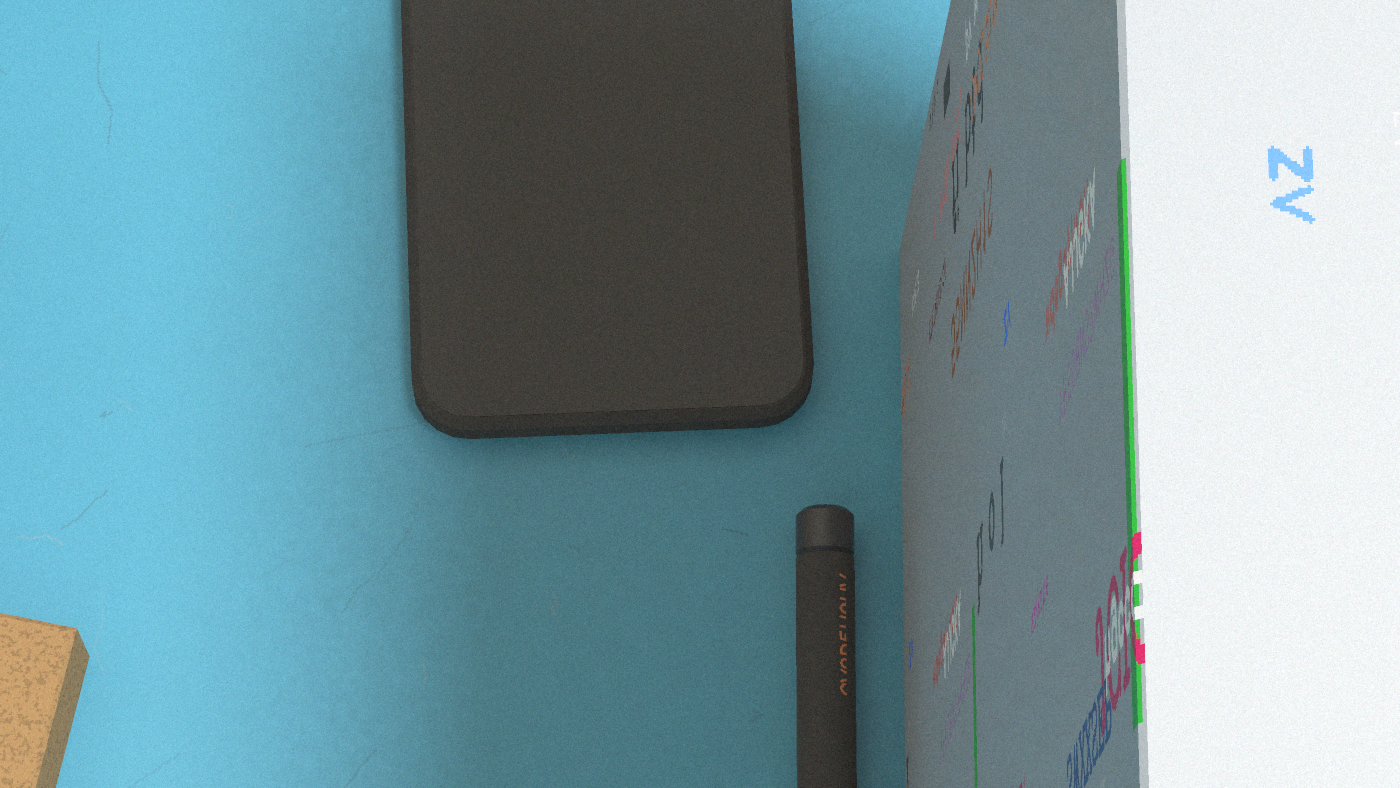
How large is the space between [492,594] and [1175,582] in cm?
32.4

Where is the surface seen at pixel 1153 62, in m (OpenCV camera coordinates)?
(0.047, -0.034, 0.422)

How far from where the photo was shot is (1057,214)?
47.8 centimetres

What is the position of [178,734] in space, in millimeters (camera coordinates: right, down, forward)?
(-91, 59, 707)

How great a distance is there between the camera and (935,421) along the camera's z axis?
2.139 feet

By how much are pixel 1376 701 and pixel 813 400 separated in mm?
333

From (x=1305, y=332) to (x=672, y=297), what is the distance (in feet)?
1.052

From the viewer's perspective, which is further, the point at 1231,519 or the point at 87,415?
the point at 87,415

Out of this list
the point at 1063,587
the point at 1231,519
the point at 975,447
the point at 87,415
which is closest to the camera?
the point at 1231,519

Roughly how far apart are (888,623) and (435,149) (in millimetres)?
118

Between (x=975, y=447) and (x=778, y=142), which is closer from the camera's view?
(x=975, y=447)

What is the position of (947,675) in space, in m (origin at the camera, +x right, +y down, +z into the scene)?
(0.038, 0.043, 0.623)

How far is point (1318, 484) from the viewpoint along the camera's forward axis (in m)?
0.408

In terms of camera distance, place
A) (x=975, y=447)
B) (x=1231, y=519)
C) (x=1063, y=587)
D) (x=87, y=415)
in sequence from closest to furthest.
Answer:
(x=1231, y=519)
(x=1063, y=587)
(x=975, y=447)
(x=87, y=415)

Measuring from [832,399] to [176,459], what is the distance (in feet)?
0.385

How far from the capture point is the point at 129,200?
738mm

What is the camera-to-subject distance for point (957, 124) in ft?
2.028

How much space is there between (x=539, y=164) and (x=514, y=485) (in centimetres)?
5.9

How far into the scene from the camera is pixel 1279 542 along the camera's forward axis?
0.405 m

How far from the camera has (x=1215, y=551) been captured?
40.5cm

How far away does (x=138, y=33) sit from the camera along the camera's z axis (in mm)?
749

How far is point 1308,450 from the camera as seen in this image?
16.09 inches

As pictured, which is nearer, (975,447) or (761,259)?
(975,447)
